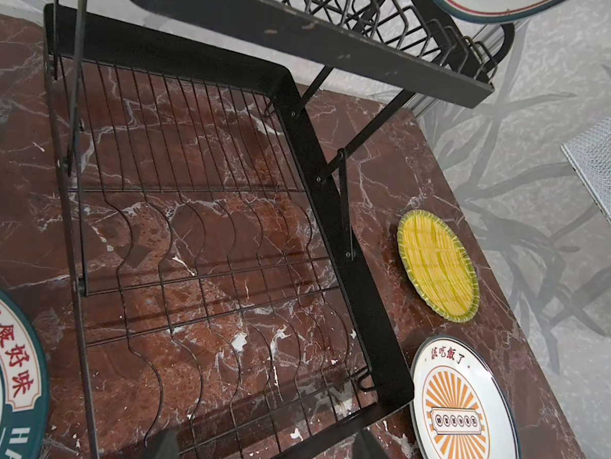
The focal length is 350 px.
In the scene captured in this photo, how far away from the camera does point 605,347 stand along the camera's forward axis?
2.092 feet

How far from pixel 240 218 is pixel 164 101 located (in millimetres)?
166

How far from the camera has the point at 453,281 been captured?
23.61 inches

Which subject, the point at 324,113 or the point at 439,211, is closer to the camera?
the point at 324,113

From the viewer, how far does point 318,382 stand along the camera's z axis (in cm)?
37.2

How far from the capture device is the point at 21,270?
25.6 centimetres

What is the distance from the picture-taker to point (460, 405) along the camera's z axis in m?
0.482

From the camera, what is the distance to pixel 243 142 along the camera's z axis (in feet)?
1.532

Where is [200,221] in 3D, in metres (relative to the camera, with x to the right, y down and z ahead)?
(-0.117, -0.008, 0.375)

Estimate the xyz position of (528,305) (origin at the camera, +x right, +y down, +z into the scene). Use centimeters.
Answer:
(43.0, 14.2, 72.0)

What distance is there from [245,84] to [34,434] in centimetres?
41.7

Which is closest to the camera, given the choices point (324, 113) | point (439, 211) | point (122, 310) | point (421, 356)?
point (122, 310)

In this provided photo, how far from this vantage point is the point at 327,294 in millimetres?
435

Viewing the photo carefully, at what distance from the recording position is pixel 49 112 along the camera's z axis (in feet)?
1.073

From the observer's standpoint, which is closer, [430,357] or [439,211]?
[430,357]

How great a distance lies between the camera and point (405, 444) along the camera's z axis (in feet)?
1.330

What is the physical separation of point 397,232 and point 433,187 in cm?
22.2

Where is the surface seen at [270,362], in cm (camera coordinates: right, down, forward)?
(-3.7, 12.9, 34.8)

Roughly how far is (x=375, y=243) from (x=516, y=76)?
0.456m

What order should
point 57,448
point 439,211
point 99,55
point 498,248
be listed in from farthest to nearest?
point 498,248 > point 439,211 > point 99,55 > point 57,448

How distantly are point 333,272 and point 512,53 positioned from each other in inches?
23.41

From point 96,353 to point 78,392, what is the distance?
2.9 centimetres
